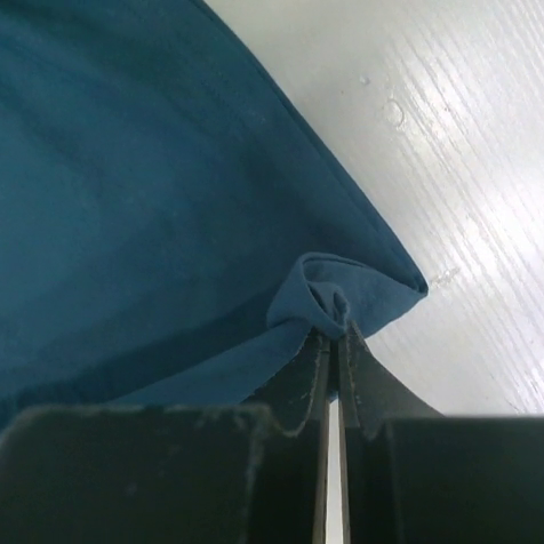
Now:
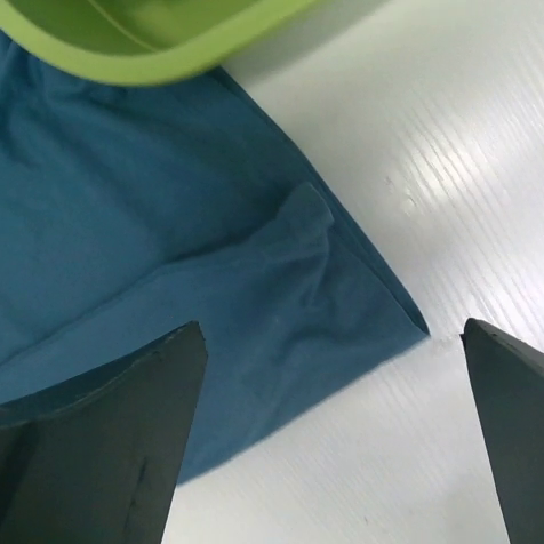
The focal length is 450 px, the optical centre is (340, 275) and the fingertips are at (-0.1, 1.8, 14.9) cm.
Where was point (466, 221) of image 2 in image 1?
[465, 128]
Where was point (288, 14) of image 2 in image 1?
out of view
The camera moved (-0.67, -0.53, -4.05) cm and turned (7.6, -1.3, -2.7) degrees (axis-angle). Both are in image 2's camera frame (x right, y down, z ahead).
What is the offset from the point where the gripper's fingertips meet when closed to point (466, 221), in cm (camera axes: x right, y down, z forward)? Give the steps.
Match in image 1: (465, 128)
Lens distortion: small
Without the rotation = (465, 128) rotated by (-7.6, 1.3, 2.7) degrees = (477, 197)
Shift in y = 197 - 221 = -24 px
Pixels from centre = 197 - 275 = -78 px
Depth = (focal length * move down - pixels from centre * move ahead) / shift = (450 * (-0.53) - (-78) * (-4.05)) / (-24) = (-238.5 - 315.9) / (-24) = -554.4 / (-24) = 23.1 cm
Right of the camera = (x - centre x) * depth / focal length = (466 - 340) * 23.1 / 450 = 6.5 cm
Down from the camera = (y - centre y) * depth / focal length = (221 - 275) * 23.1 / 450 = -2.8 cm
Offset = (right, down, depth) - fingertips = (6.5, -2.8, 23.1) - (-0.1, 1.8, 14.9) = (6.6, -4.6, 8.2) cm
Would closing now pinch that exact spot? no
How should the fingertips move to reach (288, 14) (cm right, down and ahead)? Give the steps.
Match in image 1: out of view, so can't triangulate
Estimated depth ~ 14.9 cm
Right of the camera = (x - centre x) * depth / focal length = (288 - 340) * 14.9 / 450 = -1.7 cm
Down from the camera = (y - centre y) * depth / focal length = (14 - 275) * 14.9 / 450 = -8.6 cm
Offset = (right, down, depth) - fingertips = (-1.7, -8.6, 14.9) - (-0.1, 1.8, 14.9) = (-1.6, -10.4, 0.0) cm
Would closing now pinch that exact spot? no
